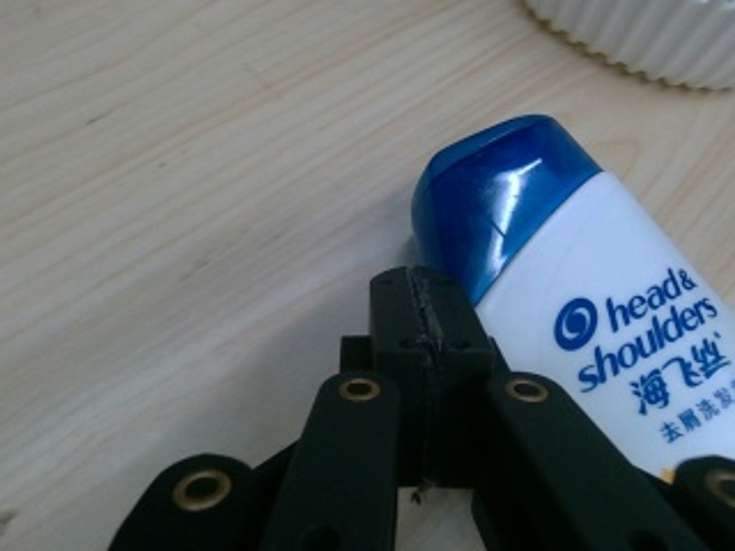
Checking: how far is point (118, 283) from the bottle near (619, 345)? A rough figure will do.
Around 12 cm.
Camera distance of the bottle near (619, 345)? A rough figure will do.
Around 10 cm.
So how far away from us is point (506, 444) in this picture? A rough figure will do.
Around 6 cm.
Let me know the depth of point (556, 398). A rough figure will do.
Around 7 cm.
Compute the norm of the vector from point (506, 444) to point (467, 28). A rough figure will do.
Around 16 cm.
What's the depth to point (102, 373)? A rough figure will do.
Around 11 cm.
